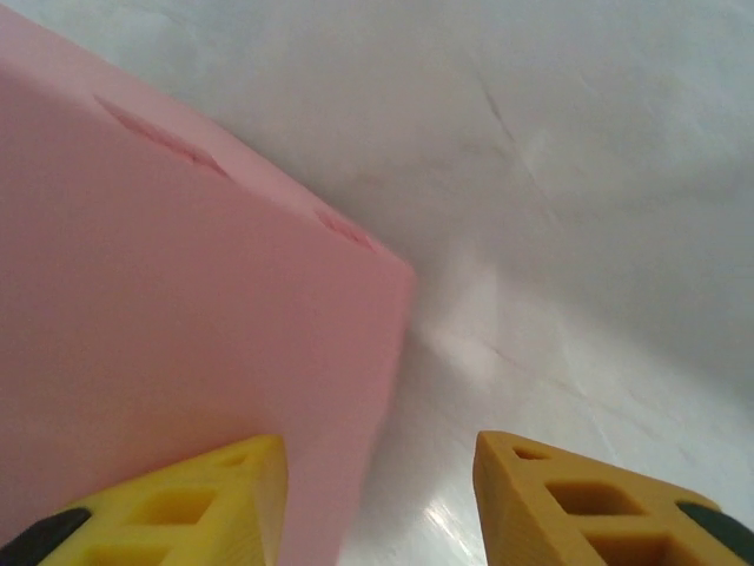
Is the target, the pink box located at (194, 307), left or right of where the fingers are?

The pink box located at (194, 307)? left.

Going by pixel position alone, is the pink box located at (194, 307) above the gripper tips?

Yes.

